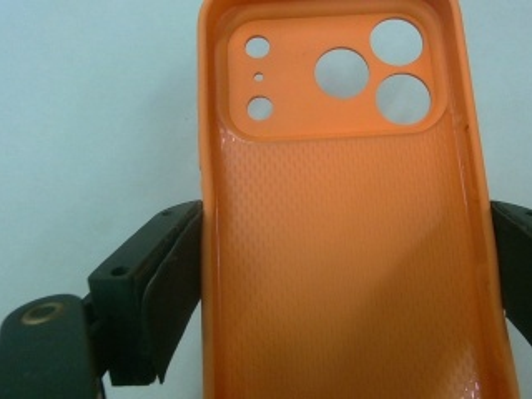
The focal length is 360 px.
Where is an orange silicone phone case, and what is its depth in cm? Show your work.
Location: (351, 301)
Endpoints: (204, 202), (488, 197)
Apparent span = √((488 - 204)² + (202 - 197)²) = 284 px
Real span ≈ 6.8 cm
Distance = focal length × real span / apparent span = 360 × 6.8 / 284 = 8.6 cm
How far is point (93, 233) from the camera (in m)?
0.137
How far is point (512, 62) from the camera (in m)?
0.166
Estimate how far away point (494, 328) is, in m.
0.083
